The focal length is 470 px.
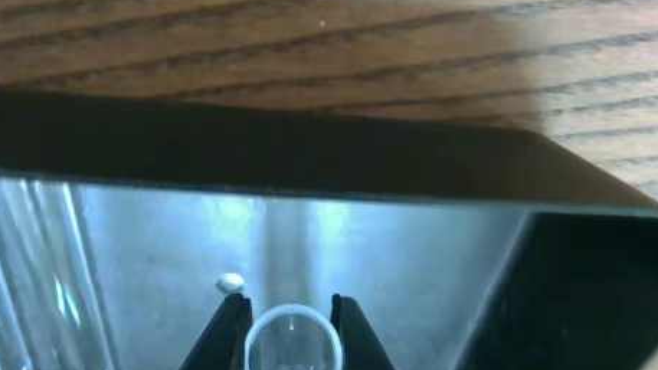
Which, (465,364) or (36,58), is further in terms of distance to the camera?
(465,364)

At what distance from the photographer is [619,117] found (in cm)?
12.3

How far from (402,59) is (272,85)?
0.030 metres

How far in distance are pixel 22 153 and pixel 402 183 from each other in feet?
0.190

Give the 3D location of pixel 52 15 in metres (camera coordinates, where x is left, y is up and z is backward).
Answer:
(0.058, 0.036, -0.094)

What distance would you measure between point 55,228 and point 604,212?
0.123 m

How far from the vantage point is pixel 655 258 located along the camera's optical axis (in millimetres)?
98

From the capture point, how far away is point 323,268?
137 millimetres

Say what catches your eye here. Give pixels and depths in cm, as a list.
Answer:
- tray (265, 144): 8.4 cm

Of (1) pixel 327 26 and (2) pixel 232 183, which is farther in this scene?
(1) pixel 327 26

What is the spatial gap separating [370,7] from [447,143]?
3.3 cm

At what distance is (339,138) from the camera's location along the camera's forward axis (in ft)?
0.306

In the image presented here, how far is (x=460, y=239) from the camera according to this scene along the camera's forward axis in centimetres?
13.5

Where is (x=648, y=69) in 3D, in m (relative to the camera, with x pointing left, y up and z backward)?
(-0.075, 0.027, -0.116)

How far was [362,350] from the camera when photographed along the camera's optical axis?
0.233 ft

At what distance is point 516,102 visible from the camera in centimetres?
11.7

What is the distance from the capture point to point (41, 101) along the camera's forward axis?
0.307 feet

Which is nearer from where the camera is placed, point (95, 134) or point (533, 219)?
point (95, 134)
